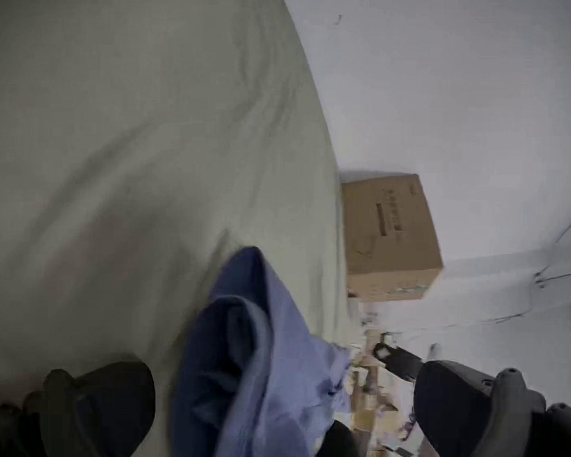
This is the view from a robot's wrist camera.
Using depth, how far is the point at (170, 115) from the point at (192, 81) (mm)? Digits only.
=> 40
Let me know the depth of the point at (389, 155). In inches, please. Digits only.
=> 45.8
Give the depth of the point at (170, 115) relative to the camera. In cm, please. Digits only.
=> 10.9
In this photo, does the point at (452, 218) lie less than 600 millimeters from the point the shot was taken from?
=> No
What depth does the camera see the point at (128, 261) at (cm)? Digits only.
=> 7.9
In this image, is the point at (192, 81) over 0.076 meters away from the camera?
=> Yes
